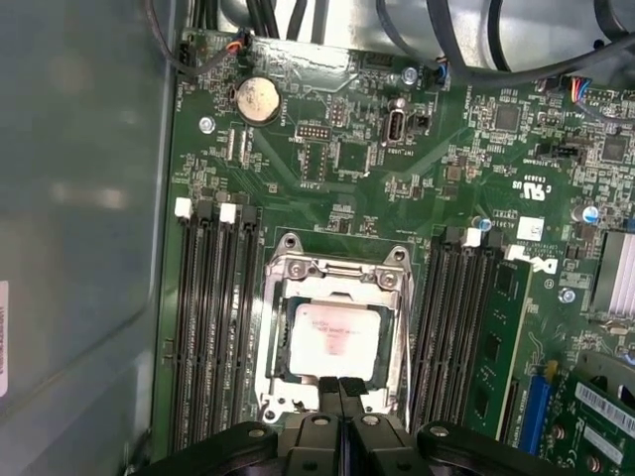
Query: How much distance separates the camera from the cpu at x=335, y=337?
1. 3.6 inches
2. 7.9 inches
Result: 2. 7.9 inches
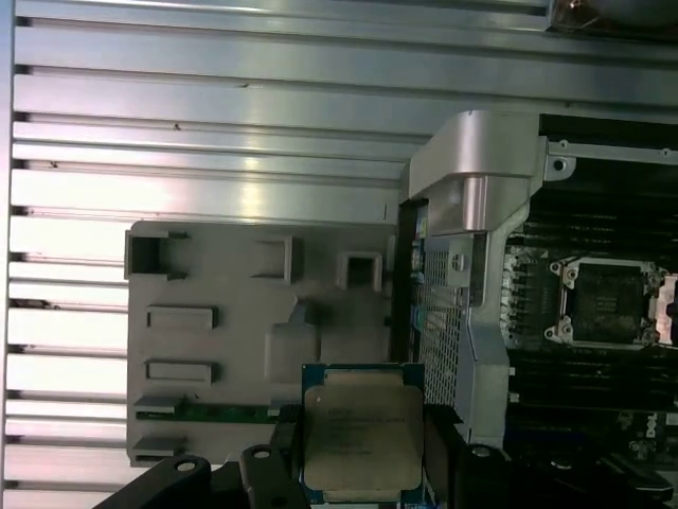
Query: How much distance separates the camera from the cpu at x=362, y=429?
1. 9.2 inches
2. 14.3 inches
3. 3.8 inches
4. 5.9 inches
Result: 4. 5.9 inches
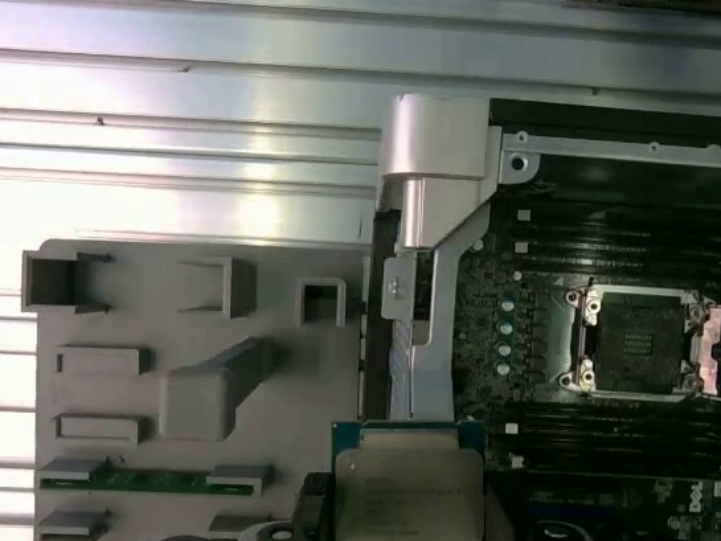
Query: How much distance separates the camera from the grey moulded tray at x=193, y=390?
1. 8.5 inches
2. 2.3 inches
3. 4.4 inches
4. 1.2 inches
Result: 1. 8.5 inches
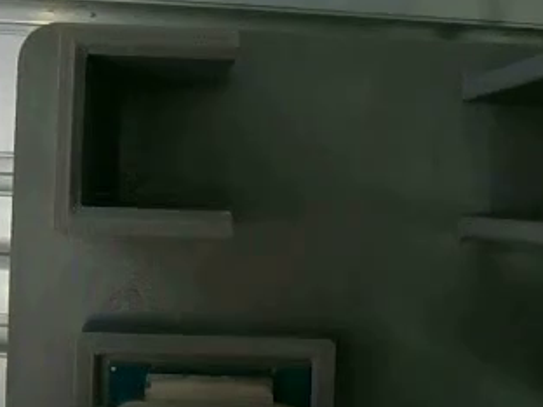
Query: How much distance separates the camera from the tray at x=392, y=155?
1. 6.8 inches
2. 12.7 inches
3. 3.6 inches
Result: 1. 6.8 inches
